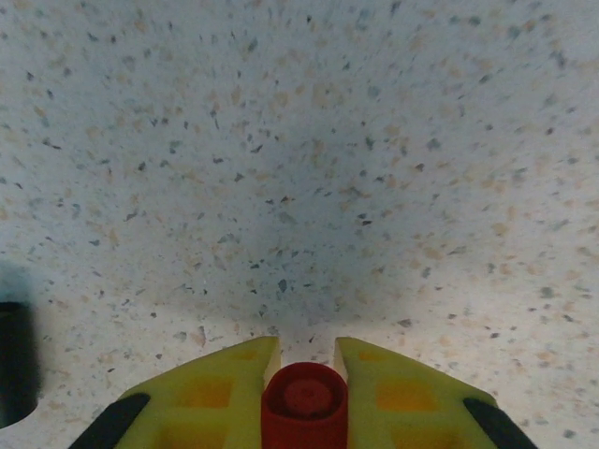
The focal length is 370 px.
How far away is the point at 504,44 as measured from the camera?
0.090 meters

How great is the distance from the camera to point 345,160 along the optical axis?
0.096 m

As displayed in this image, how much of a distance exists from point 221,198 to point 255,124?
2.2cm

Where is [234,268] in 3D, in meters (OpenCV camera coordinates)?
(-0.018, 0.013, 0.102)

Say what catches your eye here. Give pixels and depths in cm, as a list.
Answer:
- short red pen cap [304, 405]: 7.5 cm

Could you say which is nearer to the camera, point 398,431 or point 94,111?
point 398,431

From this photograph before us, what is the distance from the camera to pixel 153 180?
0.099 m

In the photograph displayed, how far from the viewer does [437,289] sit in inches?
3.97

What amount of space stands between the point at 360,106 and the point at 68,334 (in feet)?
0.350

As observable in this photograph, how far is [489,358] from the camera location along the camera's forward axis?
10.4 cm

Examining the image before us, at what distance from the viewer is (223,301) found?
104mm

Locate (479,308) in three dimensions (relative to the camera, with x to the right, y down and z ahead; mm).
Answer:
(50, 24, 101)

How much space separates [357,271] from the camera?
101mm

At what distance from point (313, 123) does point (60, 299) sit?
0.292ft

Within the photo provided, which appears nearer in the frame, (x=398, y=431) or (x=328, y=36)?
(x=398, y=431)

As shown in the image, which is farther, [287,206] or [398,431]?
[287,206]

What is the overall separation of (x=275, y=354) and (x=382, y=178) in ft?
0.170

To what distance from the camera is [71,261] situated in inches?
4.09
